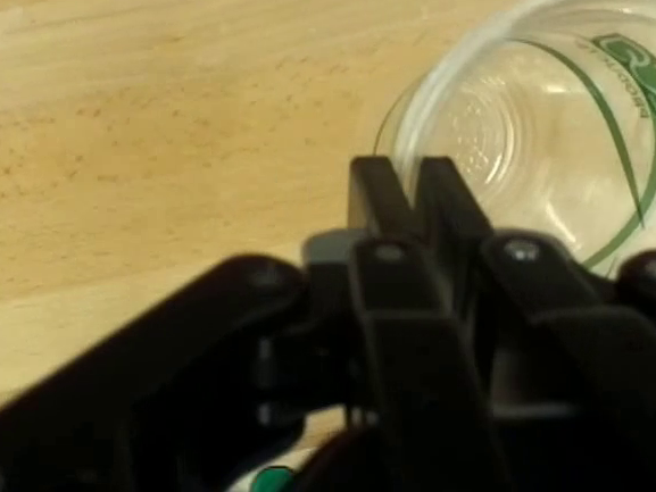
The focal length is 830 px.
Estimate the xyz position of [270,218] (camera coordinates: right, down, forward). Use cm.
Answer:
(-2.8, -1.3, 39.5)

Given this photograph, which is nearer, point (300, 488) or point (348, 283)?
point (300, 488)

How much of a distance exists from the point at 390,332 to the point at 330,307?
23 mm

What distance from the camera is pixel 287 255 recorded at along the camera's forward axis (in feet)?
1.316

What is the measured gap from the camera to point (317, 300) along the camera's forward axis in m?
0.124

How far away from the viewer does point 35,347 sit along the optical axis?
1.295 ft

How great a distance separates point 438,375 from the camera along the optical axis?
0.094 metres

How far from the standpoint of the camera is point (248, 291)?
11.5cm

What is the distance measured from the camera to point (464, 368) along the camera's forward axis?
9.6 centimetres

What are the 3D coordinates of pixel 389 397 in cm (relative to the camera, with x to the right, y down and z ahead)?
(0.6, 1.6, 9.0)

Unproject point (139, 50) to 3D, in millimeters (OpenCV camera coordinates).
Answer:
(-87, -90, 376)

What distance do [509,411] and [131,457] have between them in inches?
1.70

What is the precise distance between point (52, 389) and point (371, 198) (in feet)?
0.233

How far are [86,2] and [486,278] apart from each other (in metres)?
0.300

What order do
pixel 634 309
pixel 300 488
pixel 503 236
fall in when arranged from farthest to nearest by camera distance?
pixel 503 236 → pixel 634 309 → pixel 300 488

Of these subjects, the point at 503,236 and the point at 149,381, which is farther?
the point at 503,236

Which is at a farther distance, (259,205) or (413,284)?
(259,205)

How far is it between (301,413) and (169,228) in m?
0.275

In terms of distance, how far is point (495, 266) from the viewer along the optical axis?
0.412 feet

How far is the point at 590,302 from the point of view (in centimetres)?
11.3

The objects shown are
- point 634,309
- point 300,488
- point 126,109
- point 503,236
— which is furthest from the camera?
point 126,109

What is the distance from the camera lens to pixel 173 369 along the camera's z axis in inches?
3.89

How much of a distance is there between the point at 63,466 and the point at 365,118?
0.320 metres
